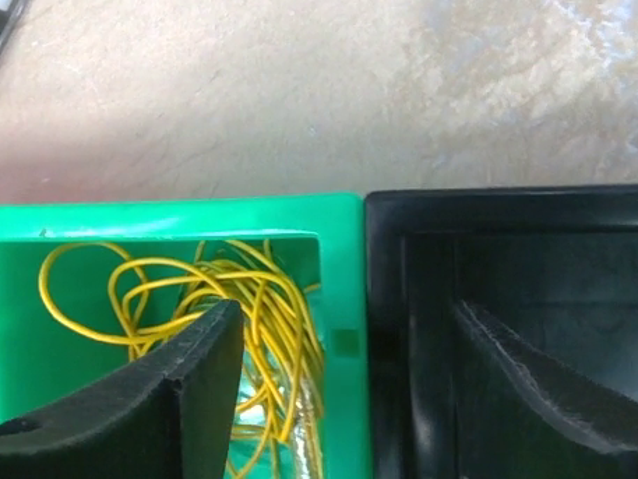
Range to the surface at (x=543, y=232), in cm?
Roughly 12.5 centimeters
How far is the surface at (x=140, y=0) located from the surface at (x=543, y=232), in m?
Roughly 0.197 meters
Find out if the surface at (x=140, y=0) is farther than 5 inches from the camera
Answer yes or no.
Yes
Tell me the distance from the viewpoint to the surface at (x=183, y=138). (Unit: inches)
Roughly 9.6 inches
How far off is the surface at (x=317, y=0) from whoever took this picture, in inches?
Roughly 8.8 inches
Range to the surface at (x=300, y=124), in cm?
Roughly 22.7 centimeters
